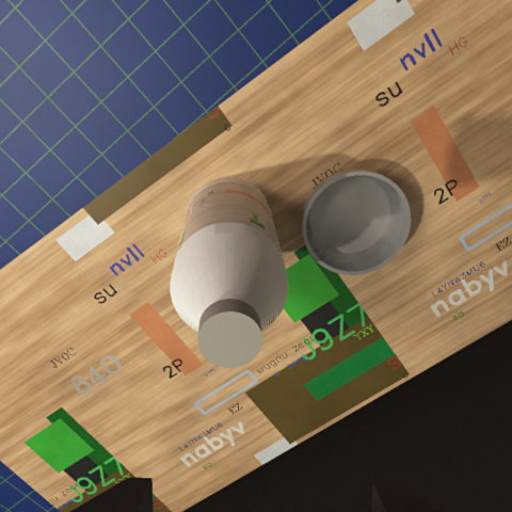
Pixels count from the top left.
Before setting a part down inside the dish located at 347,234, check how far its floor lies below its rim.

0.023 meters.

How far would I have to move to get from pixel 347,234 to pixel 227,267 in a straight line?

0.176 meters.

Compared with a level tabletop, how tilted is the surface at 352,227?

0 degrees.

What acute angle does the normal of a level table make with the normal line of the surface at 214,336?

0 degrees.

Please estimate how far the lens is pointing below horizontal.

68 degrees.

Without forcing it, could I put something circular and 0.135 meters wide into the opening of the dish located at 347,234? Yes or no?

No.

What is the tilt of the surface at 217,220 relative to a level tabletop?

90 degrees.

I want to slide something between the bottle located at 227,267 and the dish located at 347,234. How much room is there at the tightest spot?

0.021 meters.

